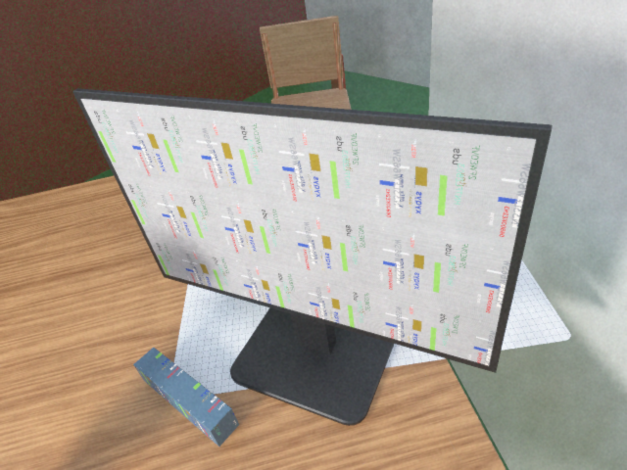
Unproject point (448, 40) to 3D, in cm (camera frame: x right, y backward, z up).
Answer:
(33.1, -110.5, 47.7)

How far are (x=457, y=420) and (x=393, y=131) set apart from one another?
41.1 centimetres

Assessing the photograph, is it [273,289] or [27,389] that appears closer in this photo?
[273,289]

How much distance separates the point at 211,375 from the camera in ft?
2.279

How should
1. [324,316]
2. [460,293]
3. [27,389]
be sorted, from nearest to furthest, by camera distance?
1. [460,293]
2. [324,316]
3. [27,389]

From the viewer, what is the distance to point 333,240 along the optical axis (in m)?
0.502

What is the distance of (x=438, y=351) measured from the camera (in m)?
0.548

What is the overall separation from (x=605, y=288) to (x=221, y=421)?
2.169 feet

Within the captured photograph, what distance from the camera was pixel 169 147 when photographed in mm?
521

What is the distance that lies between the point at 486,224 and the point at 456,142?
85 millimetres

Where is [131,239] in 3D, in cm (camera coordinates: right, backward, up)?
(-40.0, -99.2, -1.0)

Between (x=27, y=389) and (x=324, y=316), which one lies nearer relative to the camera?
(x=324, y=316)

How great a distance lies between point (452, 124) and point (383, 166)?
7.5 cm

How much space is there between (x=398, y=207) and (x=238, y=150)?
178 millimetres

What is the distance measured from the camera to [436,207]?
1.359 ft

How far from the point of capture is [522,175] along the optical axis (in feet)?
1.179

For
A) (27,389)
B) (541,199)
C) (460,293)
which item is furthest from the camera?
(541,199)

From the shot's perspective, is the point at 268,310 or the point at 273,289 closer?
the point at 273,289

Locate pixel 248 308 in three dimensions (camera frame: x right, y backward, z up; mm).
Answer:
(-114, -790, -130)

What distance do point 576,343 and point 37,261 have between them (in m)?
1.128

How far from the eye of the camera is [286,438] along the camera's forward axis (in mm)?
605

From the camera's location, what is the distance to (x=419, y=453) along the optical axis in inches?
22.32

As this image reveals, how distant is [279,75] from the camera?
2545mm
